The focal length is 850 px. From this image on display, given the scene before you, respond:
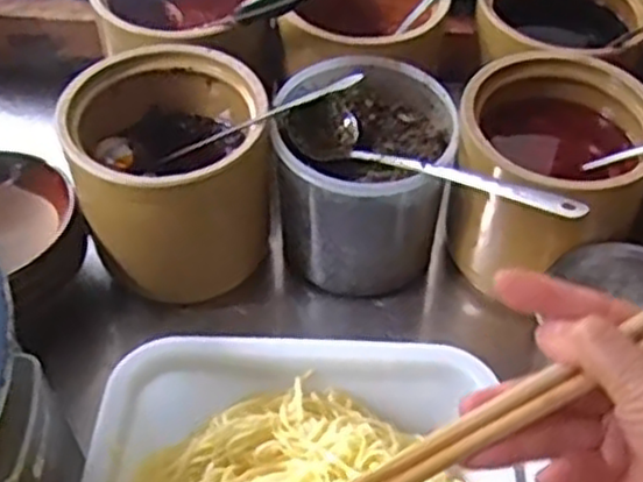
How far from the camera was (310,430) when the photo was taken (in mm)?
567

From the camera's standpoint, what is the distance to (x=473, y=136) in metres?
0.659

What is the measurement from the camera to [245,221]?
740mm

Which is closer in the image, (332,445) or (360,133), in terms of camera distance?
(332,445)

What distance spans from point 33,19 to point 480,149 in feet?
1.813

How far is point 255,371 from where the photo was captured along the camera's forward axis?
59.4 cm

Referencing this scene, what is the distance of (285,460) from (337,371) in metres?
0.079

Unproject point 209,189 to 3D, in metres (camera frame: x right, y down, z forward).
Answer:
(-0.083, -0.038, 0.631)

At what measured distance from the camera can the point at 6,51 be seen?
101.7 cm

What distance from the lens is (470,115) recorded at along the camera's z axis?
0.667 m

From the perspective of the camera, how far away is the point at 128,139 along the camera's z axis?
74.9 centimetres

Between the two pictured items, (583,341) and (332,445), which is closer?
(583,341)

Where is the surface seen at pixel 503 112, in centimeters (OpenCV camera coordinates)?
(16.8, -11.9, 78.0)

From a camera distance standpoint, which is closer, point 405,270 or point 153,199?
point 153,199

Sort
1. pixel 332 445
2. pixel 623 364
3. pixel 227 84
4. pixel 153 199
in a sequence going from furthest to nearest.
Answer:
pixel 227 84
pixel 153 199
pixel 332 445
pixel 623 364

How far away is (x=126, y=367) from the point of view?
1.844ft

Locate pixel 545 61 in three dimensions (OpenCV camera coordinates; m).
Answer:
(0.191, -0.153, 0.718)

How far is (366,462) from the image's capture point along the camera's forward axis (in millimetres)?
553

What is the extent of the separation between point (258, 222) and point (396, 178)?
15.1 centimetres

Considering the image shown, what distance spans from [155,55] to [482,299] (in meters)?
0.361

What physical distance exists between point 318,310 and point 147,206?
0.217m

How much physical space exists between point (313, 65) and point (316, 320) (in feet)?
0.758

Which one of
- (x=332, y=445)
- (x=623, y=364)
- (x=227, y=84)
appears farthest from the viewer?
(x=227, y=84)
